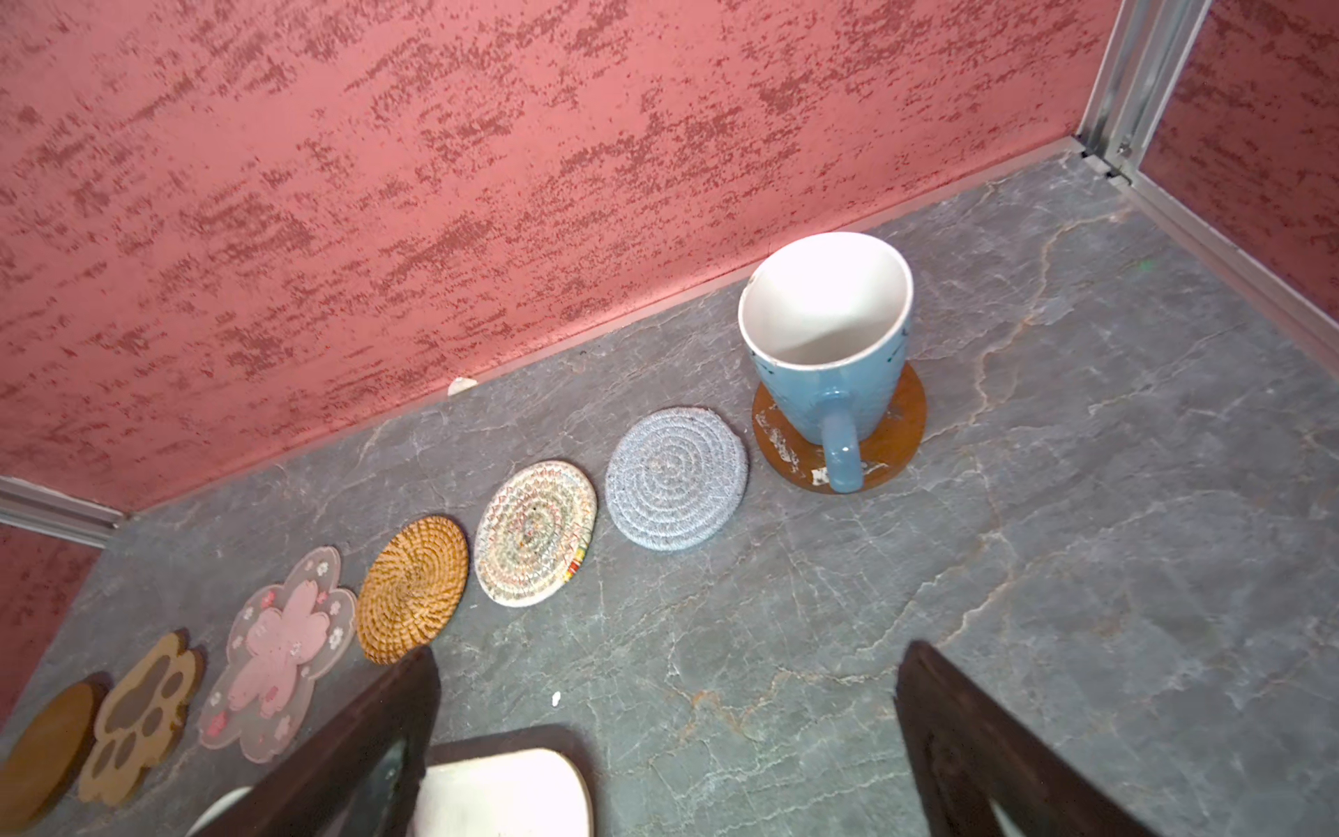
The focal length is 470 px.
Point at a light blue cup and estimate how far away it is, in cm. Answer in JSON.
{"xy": [825, 303], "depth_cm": 27.5}
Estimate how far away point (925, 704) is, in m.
0.084
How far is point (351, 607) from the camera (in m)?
0.392
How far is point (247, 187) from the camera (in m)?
0.338
